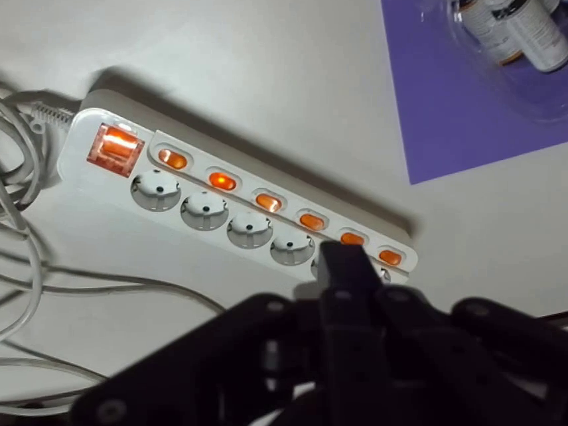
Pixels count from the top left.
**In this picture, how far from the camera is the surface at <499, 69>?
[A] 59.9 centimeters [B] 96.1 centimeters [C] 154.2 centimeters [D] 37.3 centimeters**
[D]

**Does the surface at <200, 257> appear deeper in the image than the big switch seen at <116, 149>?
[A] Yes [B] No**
[A]

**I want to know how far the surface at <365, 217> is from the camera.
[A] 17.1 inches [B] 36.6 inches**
[A]

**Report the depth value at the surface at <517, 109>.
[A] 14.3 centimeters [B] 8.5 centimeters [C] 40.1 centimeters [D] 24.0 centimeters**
[C]

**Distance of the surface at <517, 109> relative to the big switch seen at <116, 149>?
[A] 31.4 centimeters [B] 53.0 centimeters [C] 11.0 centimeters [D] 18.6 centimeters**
[A]

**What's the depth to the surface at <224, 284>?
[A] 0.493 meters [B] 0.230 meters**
[A]

